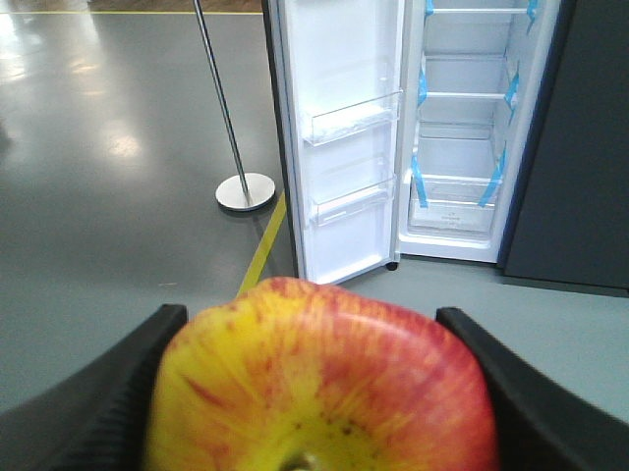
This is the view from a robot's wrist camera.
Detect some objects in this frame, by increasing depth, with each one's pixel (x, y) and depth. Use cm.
open white refrigerator: [404, 126], 138.9 cm
dark grey cabinet: [570, 223], 148.4 cm
metal stand: [243, 191], 219.0 cm

